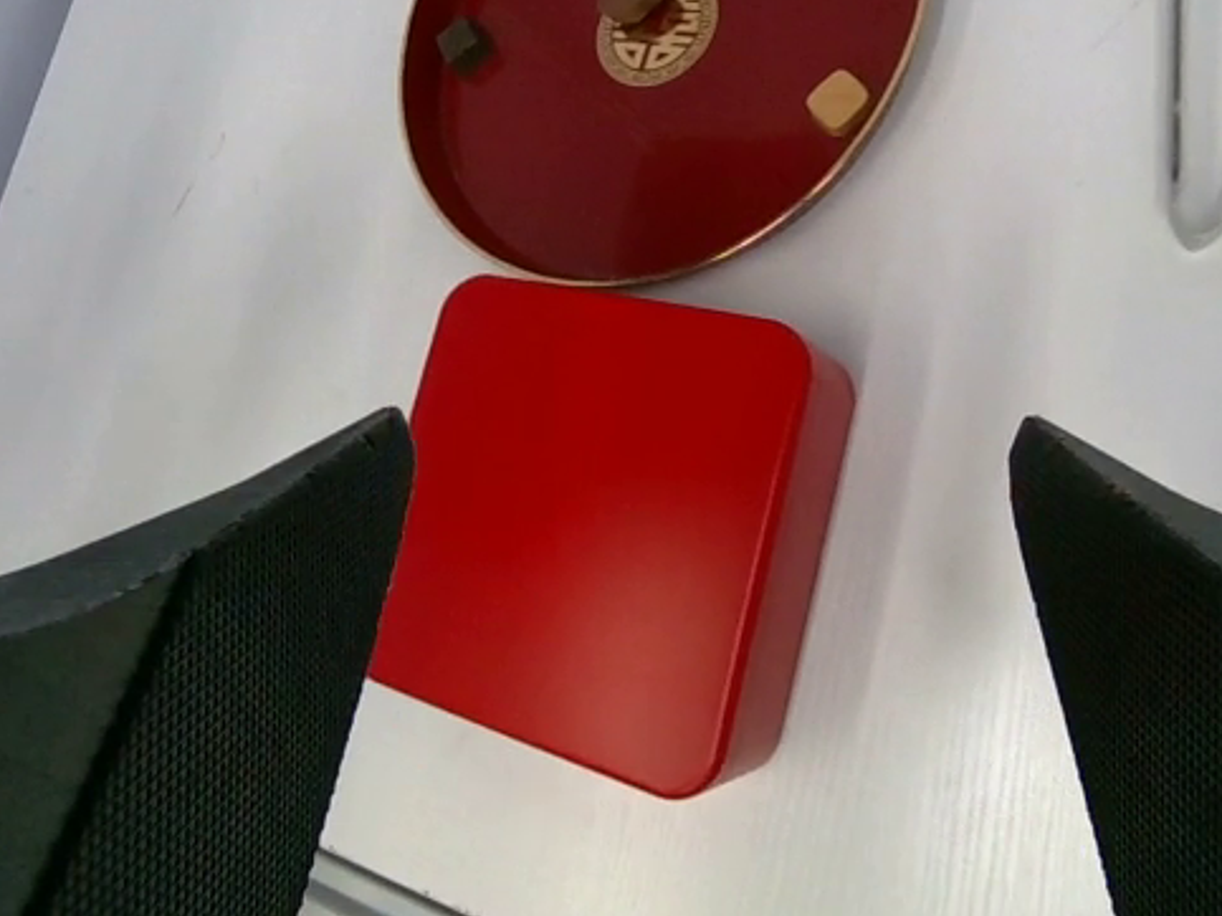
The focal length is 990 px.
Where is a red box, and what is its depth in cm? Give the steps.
Position in the image: (628, 456)
Edge pixels: (557, 753), (657, 304)
Apparent span = √((657 - 557)² + (753 - 304)²) = 460 px
Real span ≈ 17.9 cm
Distance = focal length · real span / apparent span = 990 · 17.9 / 460 = 38.5 cm
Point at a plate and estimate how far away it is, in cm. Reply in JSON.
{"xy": [600, 155], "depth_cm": 51.7}
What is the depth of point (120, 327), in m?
0.635
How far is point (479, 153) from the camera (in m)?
0.548
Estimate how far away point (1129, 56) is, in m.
0.425
